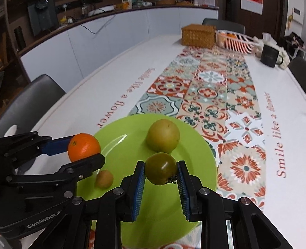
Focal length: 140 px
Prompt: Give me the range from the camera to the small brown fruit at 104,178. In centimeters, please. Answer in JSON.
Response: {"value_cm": 18}

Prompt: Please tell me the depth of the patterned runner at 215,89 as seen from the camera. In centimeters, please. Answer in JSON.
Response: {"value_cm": 33}

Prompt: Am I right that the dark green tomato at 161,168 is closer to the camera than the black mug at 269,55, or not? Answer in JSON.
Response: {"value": true}

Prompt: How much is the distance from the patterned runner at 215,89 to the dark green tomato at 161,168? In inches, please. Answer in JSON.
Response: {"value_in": 12}

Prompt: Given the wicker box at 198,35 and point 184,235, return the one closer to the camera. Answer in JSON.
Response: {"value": "point 184,235"}

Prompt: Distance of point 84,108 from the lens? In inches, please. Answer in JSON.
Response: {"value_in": 14}

